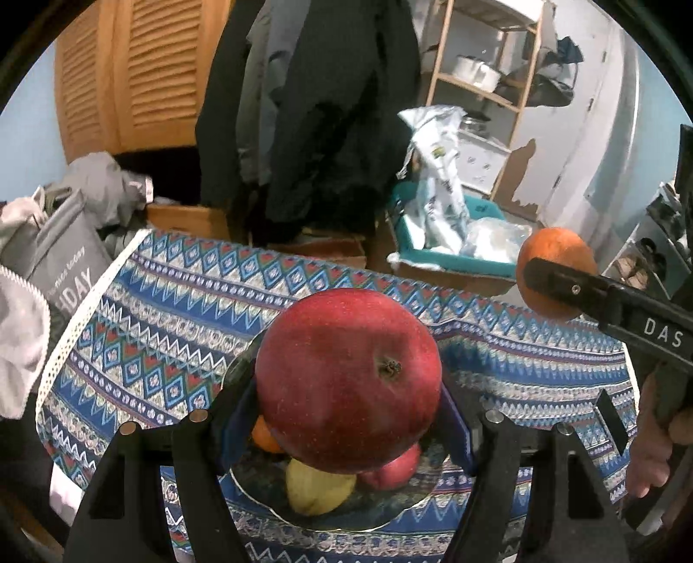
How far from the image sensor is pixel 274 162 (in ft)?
1.511

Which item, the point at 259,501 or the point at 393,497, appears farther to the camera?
the point at 393,497

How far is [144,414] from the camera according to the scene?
0.736 ft

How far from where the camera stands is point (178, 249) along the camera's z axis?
14.66 inches

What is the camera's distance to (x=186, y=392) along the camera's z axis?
0.262m

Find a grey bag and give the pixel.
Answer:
[65, 269]

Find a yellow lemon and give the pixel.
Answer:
[316,490]

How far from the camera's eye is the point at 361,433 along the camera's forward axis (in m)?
0.067

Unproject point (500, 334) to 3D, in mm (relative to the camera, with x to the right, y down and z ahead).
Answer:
(249, 68, 369)

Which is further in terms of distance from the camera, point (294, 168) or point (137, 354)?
point (294, 168)

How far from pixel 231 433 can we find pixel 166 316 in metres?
0.327

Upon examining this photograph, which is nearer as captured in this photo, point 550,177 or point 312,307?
point 312,307

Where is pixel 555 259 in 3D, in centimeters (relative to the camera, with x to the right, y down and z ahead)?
(12.1, -1.9, 11.7)

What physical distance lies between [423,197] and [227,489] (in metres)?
0.609

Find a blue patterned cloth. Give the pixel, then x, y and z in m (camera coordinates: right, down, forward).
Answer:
(152, 329), at (-0.267, 0.052, 0.296)

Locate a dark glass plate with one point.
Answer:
(260, 490)

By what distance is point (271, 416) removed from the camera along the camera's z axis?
76 mm

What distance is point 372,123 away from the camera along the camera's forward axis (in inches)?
18.86

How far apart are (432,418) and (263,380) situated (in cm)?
5.9

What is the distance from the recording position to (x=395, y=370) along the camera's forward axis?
0.244ft

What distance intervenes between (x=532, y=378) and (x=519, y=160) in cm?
160.2

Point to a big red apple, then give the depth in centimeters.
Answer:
[349,379], 6.9 centimeters

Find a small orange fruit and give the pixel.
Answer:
[264,435]
